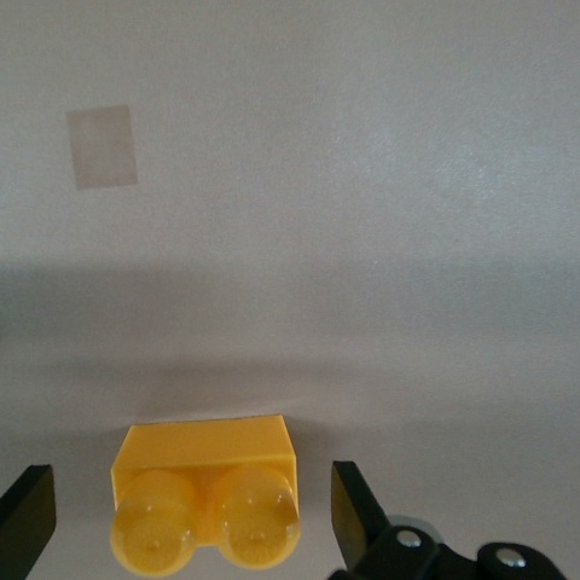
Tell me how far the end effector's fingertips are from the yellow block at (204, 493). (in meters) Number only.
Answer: 0.009
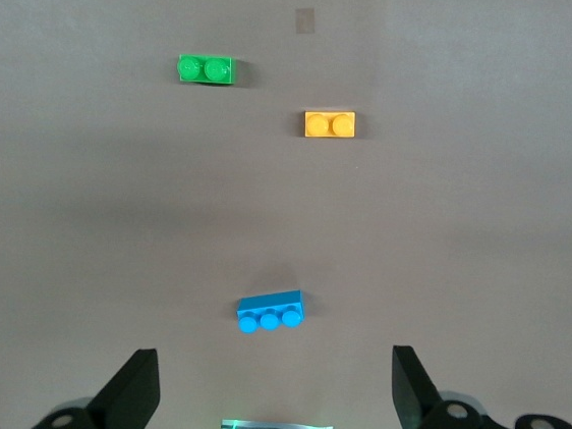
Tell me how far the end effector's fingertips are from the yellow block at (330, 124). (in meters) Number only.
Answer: 0.375
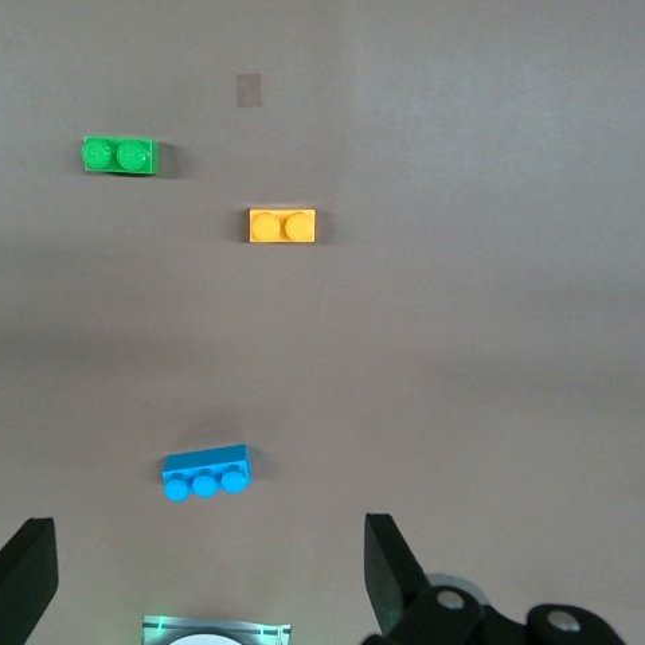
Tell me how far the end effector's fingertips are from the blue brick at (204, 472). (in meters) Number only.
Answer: 0.425
